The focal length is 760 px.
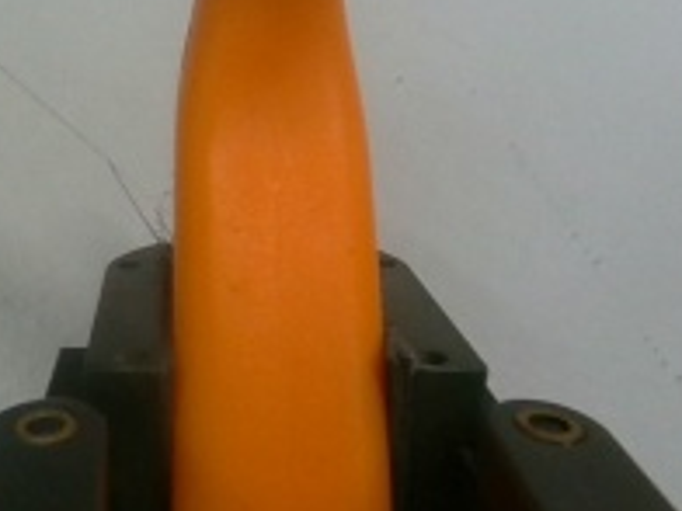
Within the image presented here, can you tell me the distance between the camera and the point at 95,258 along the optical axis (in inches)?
7.68

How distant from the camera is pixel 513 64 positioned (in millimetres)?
252

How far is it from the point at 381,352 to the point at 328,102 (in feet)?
0.097

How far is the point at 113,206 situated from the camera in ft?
0.669

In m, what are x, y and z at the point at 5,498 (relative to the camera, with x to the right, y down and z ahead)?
(-0.027, 0.020, 0.056)

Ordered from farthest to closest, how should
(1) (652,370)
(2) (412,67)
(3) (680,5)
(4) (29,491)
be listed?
1. (3) (680,5)
2. (2) (412,67)
3. (1) (652,370)
4. (4) (29,491)

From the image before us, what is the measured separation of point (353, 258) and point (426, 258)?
128mm

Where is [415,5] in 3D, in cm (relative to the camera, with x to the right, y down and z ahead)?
(2.3, -8.2, 25.9)

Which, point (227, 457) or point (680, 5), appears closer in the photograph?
point (227, 457)

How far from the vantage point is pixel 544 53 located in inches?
10.07

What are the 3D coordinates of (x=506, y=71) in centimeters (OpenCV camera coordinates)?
(4.9, -5.7, 25.0)

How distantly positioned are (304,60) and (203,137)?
0.050 feet

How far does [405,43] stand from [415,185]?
0.055 m

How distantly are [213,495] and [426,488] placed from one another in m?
0.022

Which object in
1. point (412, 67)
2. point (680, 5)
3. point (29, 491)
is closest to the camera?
point (29, 491)

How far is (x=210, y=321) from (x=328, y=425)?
16 millimetres

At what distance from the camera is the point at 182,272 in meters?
0.083

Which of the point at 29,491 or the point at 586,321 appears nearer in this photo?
the point at 29,491

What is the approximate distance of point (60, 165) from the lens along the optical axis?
208 mm

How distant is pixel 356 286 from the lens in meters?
0.084

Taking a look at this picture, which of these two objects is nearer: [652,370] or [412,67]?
[652,370]

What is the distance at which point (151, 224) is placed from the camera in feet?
0.666

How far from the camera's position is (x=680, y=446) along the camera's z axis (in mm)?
197
